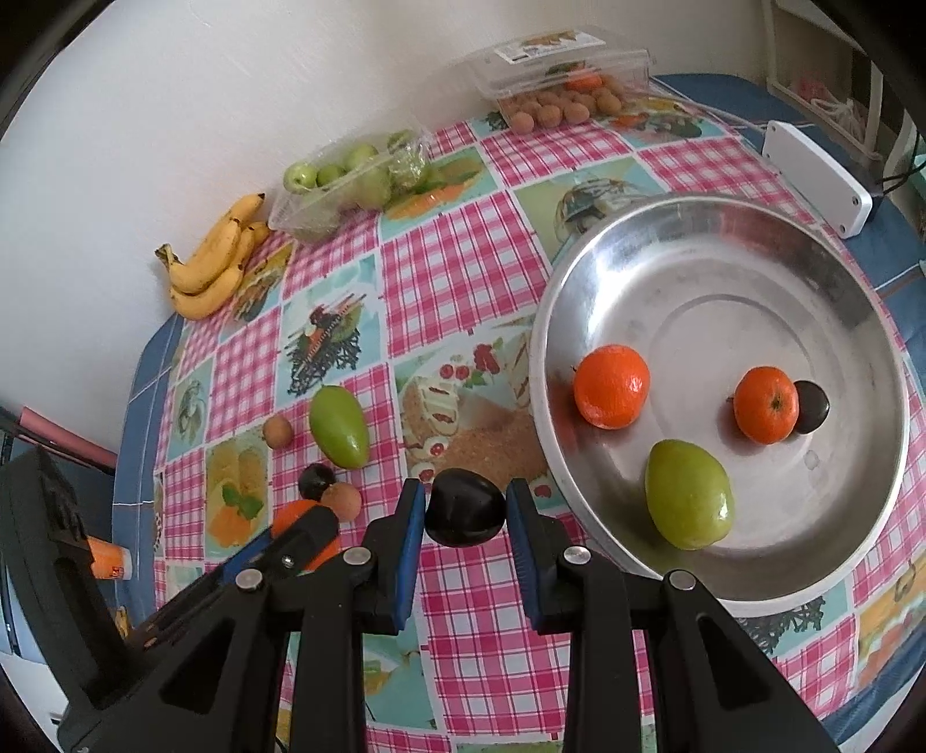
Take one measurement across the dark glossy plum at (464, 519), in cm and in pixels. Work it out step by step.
Physical span: about 2.7 cm
Edge pixels: (458, 548), (475, 472)
Apparent span = sqrt((475 - 458)^2 + (548 - 472)^2) = 78 px
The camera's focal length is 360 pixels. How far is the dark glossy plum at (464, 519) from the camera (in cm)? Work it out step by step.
Depth = focal length * physical span / apparent span = 360 * 2.7 / 78 = 12.5 cm
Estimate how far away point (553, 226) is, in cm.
22.6
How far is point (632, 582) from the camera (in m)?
0.071
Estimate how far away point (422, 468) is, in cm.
20.2
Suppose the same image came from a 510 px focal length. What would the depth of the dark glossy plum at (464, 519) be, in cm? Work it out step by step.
Depth = focal length * physical span / apparent span = 510 * 2.7 / 78 = 17.7 cm
